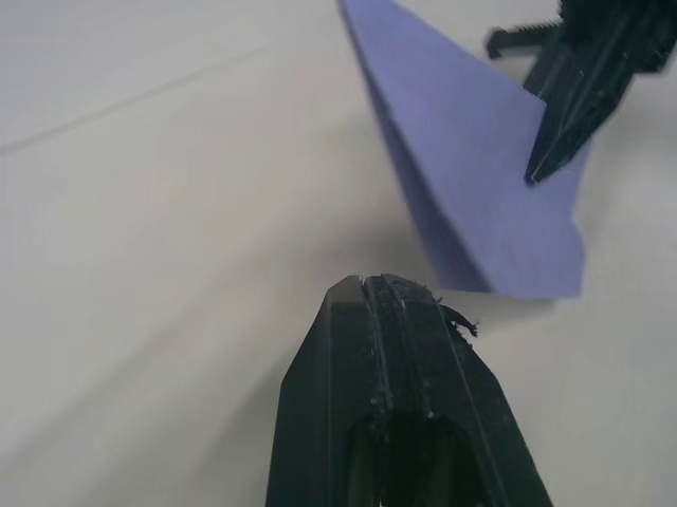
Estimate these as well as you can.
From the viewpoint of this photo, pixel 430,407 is 2.2 inches away.
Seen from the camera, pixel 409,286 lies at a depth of 3.1 inches.
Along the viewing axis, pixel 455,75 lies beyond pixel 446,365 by 2.2 inches.
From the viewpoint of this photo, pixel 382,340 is 2.5 inches away.
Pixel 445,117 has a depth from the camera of 4.5 inches.
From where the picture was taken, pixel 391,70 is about 3.9 inches away.
